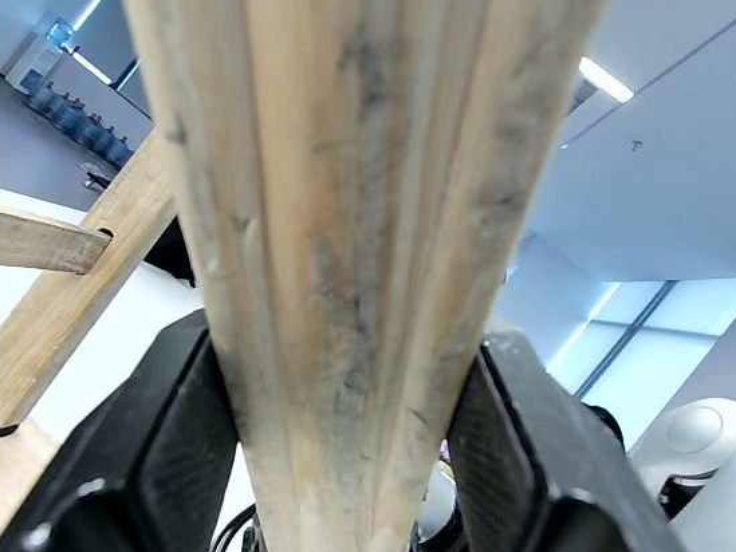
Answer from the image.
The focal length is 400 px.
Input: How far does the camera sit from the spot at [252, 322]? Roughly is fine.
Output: around 6 centimetres
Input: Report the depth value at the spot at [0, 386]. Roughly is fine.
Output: around 21 centimetres
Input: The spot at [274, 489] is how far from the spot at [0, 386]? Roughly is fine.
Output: around 22 centimetres
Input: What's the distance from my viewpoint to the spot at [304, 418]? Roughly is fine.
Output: around 7 centimetres
